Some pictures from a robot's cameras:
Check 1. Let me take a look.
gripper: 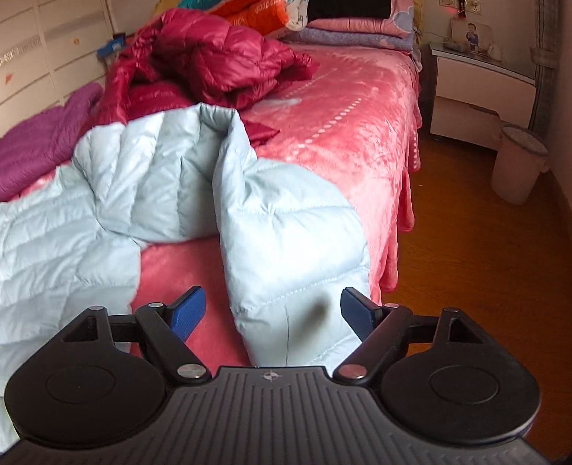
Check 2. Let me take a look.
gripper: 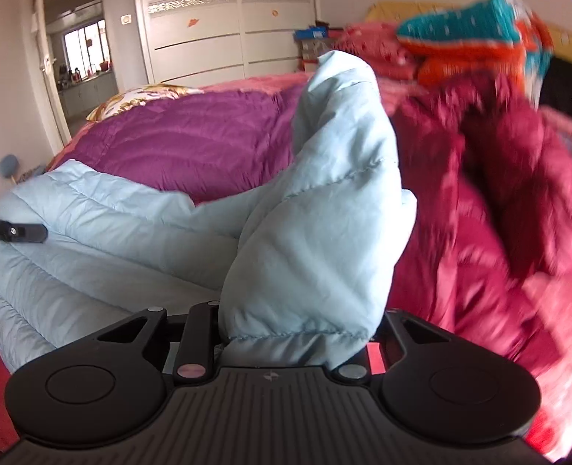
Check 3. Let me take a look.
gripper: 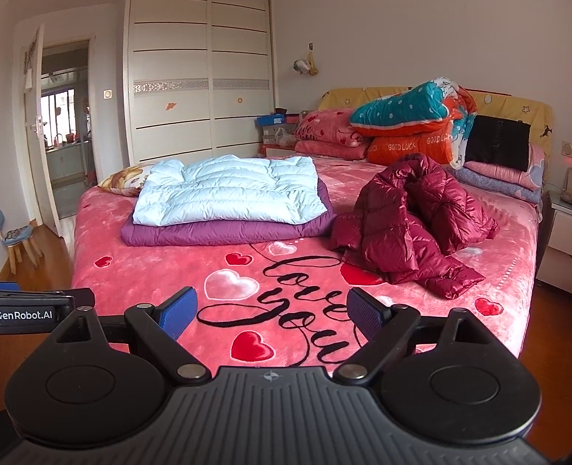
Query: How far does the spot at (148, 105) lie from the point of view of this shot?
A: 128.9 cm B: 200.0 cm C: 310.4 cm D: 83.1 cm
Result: B
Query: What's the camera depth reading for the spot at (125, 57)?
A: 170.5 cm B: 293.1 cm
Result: A
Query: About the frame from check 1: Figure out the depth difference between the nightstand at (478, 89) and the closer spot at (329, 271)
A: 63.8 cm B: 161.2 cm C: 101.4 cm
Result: A
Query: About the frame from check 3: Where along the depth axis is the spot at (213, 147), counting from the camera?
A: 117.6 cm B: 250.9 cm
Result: B
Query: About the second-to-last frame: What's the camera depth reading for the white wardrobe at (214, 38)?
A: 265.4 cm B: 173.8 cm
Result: B
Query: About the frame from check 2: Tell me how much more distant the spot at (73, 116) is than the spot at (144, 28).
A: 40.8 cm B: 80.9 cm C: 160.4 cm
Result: B
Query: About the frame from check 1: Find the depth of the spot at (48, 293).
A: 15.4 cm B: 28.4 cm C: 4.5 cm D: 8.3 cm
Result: A
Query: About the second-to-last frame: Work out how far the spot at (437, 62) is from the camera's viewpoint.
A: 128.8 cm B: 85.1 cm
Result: B
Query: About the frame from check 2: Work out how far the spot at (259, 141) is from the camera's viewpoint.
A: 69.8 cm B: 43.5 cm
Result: B
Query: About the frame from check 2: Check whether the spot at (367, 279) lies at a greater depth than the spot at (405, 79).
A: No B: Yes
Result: A
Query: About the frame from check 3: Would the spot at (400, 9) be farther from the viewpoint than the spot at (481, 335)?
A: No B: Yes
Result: B
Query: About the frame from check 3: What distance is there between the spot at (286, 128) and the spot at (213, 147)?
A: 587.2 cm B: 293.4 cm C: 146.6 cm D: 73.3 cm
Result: D
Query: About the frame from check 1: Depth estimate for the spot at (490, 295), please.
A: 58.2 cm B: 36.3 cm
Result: A
